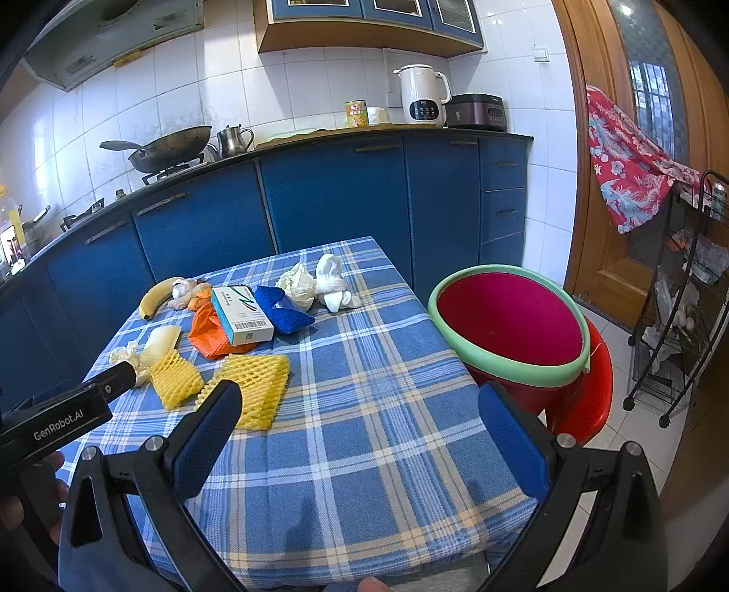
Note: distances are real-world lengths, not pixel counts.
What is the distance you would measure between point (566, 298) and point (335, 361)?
36.1 cm

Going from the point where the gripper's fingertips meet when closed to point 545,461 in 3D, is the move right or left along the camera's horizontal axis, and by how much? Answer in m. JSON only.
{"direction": "right", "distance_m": 0.049}

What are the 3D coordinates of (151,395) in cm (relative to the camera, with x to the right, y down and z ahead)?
(-25.2, 11.1, 25.1)

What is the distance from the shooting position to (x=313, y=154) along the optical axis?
0.70 metres

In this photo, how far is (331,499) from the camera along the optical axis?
0.16m

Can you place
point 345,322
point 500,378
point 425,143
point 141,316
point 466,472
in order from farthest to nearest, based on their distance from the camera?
point 425,143
point 141,316
point 345,322
point 500,378
point 466,472

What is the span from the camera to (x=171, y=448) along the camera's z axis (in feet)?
0.20

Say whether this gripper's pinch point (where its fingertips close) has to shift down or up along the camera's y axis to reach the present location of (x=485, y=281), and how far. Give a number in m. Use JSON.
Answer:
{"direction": "up", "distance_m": 0.071}

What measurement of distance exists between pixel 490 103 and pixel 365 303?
129.0 centimetres

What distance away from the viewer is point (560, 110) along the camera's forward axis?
0.80 m

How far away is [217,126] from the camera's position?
90.7 cm

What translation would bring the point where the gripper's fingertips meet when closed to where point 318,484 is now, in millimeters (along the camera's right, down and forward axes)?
(-32, 93, 37)

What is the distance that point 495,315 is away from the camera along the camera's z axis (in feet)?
1.53

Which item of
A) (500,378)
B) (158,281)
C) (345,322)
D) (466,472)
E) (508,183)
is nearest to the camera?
(466,472)

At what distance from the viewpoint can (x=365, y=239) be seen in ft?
1.94

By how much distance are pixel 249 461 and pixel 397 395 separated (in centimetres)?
13.7

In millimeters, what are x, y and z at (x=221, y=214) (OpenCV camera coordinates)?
(-382, -237, 662)

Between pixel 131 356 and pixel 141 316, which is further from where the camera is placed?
pixel 141 316

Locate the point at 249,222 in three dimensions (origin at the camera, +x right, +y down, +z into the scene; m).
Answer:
(-0.314, -0.219, 0.710)

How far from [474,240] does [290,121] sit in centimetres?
97.9

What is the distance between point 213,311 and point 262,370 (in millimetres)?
147

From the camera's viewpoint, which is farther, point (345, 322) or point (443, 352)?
point (345, 322)

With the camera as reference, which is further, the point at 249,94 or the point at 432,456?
the point at 249,94

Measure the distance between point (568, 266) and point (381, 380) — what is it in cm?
135.1

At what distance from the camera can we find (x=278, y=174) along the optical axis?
27.01 inches

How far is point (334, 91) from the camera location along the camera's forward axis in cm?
105.0

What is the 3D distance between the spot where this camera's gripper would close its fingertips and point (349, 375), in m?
0.13
